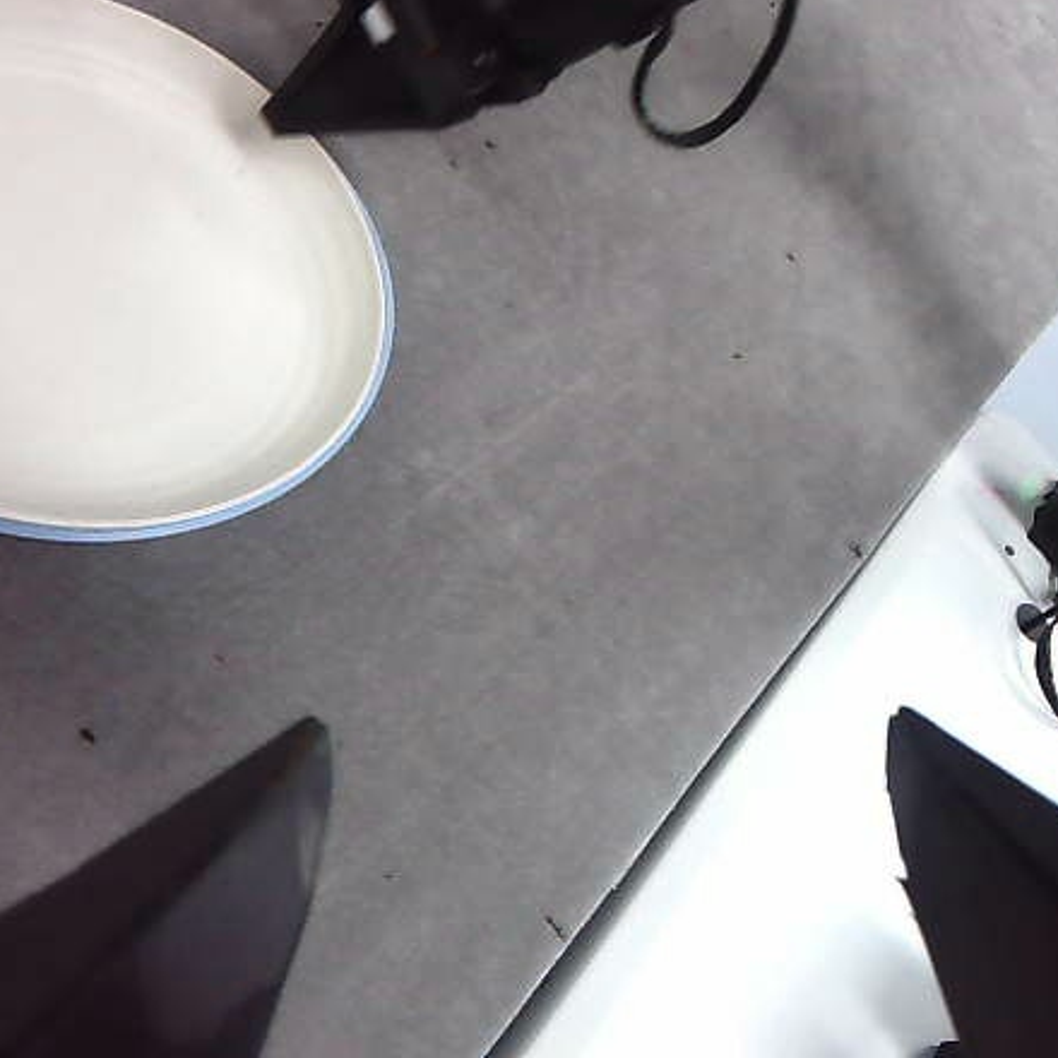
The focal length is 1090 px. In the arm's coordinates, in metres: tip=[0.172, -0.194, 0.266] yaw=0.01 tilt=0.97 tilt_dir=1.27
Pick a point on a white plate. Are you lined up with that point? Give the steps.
White plate: pixel (109, 301)
Where the gripper would land if it went straight down: (269, 995)
Gap right in the picture ≈ -0.087 m
Gap up in the picture ≈ 0.200 m
Picture right, in the arm's axes = (cos(yaw), sin(yaw)) = (cos(0.01), sin(0.01)) = (1.000, 0.010)
Picture up, in the arm's axes = (-sin(yaw), cos(yaw)) = (-0.010, 1.000)
Move = gap right * picture right + gap up * picture up = -0.087 * (1.000, 0.010) + 0.200 * (-0.010, 1.000) = (-0.089, 0.199) m
Goal = tip + move = (0.172, -0.194) + (-0.089, 0.199) = (0.083, 0.005) m
Distance to move = sqrt((-0.089)^2 + 0.199^2) = 0.218 m
Lined up (within 0.02 m)? 0.218 >= 0.02, so no
